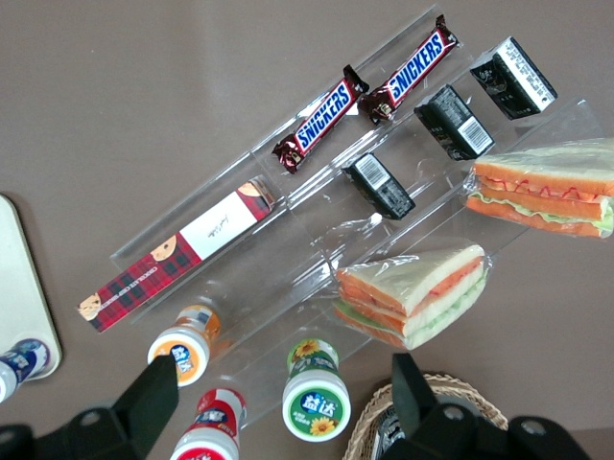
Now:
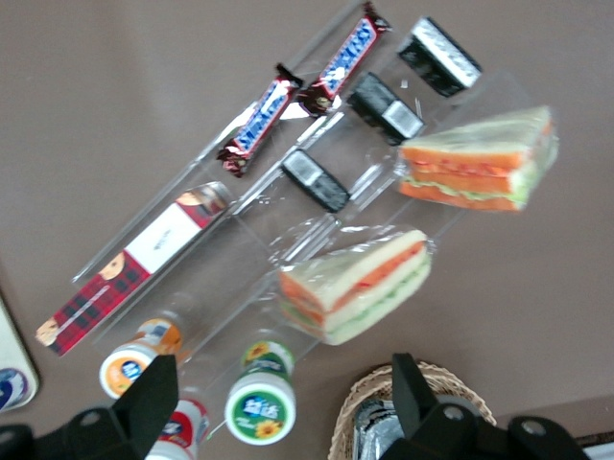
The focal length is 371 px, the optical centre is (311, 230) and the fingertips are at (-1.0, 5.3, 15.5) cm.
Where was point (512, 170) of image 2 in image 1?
[601, 197]
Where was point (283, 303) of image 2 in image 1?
[344, 303]
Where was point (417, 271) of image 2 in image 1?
[476, 285]
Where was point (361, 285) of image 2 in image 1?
[431, 293]
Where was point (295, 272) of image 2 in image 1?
[364, 274]
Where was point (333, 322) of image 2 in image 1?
[410, 327]
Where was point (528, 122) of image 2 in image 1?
[612, 152]
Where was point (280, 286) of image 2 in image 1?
[341, 285]
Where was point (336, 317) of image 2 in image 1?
[413, 323]
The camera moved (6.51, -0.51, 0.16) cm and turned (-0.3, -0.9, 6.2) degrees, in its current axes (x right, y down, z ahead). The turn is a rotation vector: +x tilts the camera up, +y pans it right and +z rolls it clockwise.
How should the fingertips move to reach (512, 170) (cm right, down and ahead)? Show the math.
Same point in image 1: (601, 197)
Lens distortion: small
Without the rotation = (601, 197) rotated by (0.3, 0.9, -6.2) degrees = (605, 163)
Parallax in x = 605 − 512 = 93 px
Pixels from centre = 605 − 311 = 294 px
Depth = (focal length × move right − pixels from centre × move ahead) / parallax = (371 × 6.51 − 294 × 0.16) / 93 = (2415.21 − 47.04) / 93 = 2368.17 / 93 = 25.5 cm
Right of the camera = (x − centre x) × depth / focal length = (512 − 311) × 25.5 / 371 = 13.8 cm
Down from the camera = (y − centre y) × depth / focal length = (170 − 230) × 25.5 / 371 = -4.1 cm
Offset = (right, down, depth) − fingertips = (13.8, -4.1, 25.5) − (-1.0, 5.3, 15.5) = (14.8, -9.4, 10.0) cm
Between the fingers? no
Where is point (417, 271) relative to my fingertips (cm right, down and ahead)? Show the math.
Same point in image 1: (476, 285)
Lens distortion: small
Without the rotation = (476, 285) rotated by (0.3, 0.9, -6.2) degrees = (488, 265)
Parallax in x = 488 − 417 = 71 px
Pixels from centre = 488 − 311 = 177 px
Depth = (focal length × move right − pixels from centre × move ahead) / parallax = (371 × 6.51 − 177 × 0.16) / 71 = (2415.21 − 28.32) / 71 = 2386.89 / 71 = 33.6 cm
Right of the camera = (x − centre x) × depth / focal length = (417 − 311) × 33.6 / 371 = 9.6 cm
Down from the camera = (y − centre y) × depth / focal length = (271 − 230) × 33.6 / 371 = 3.7 cm
Offset = (right, down, depth) − fingertips = (9.6, 3.7, 33.6) − (-1.0, 5.3, 15.5) = (10.6, -1.6, 18.1) cm
Between the fingers? no
